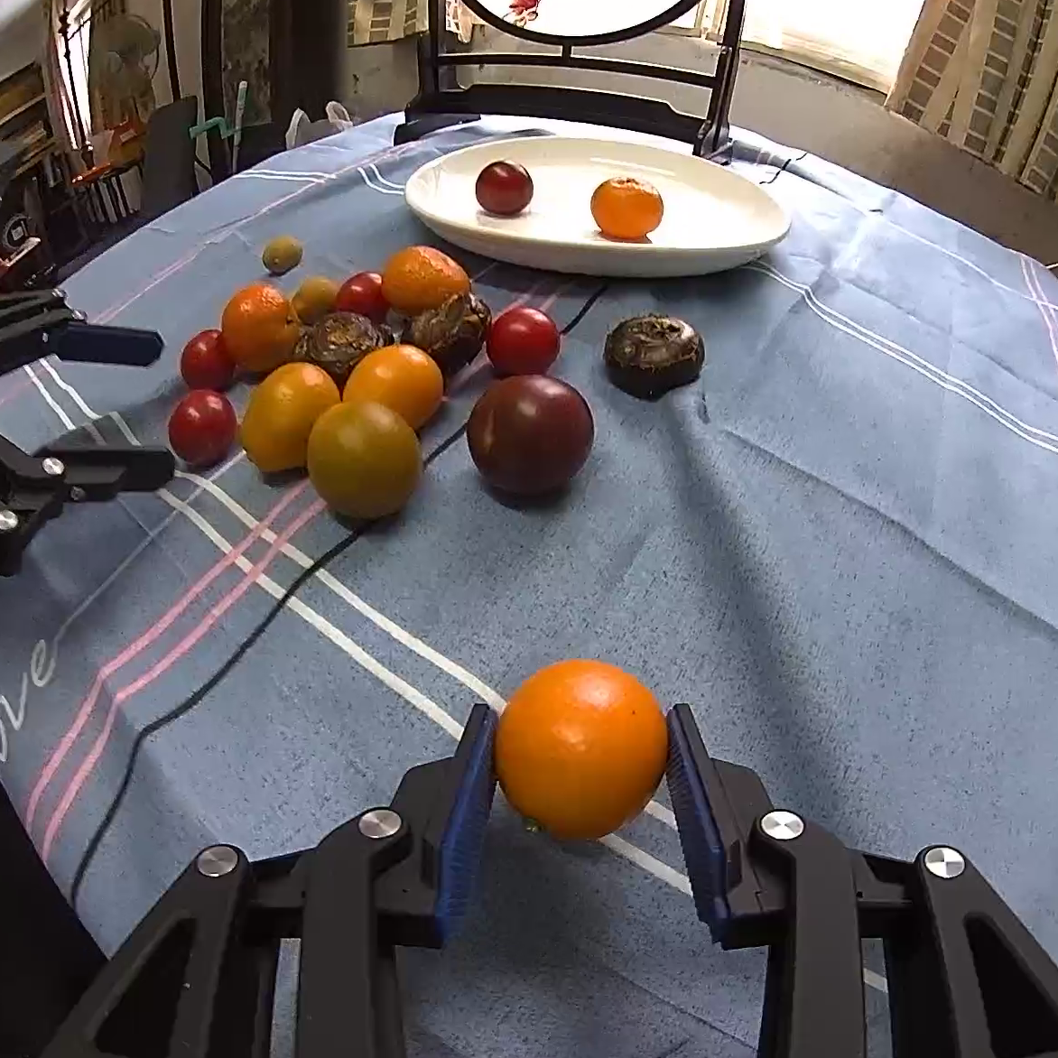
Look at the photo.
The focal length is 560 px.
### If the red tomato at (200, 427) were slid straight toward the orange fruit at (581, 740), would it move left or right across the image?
Right

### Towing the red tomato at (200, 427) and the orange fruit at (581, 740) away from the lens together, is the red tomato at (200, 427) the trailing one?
No

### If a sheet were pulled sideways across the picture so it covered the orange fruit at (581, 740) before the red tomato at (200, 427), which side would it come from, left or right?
Right

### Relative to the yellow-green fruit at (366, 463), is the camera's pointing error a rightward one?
Yes

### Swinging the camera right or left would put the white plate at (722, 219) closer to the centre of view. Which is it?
Right

